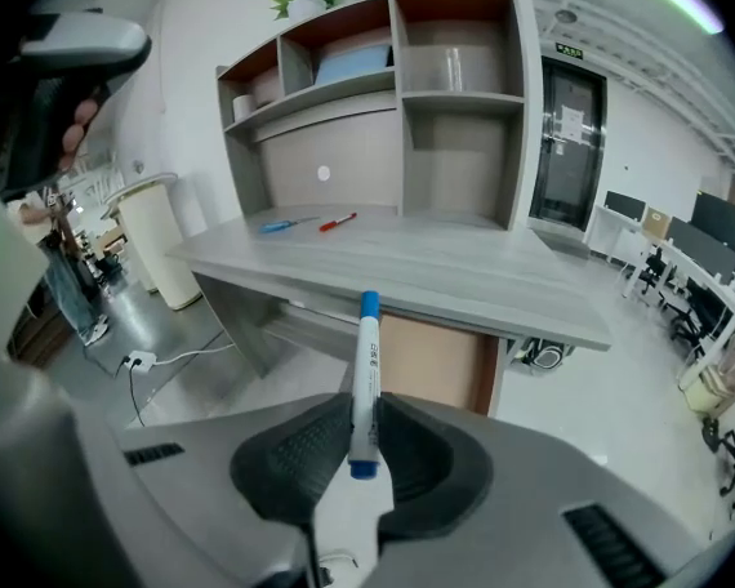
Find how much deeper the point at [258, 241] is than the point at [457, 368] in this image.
10.7 cm
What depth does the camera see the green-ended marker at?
not in this picture
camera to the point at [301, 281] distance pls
22.9 cm
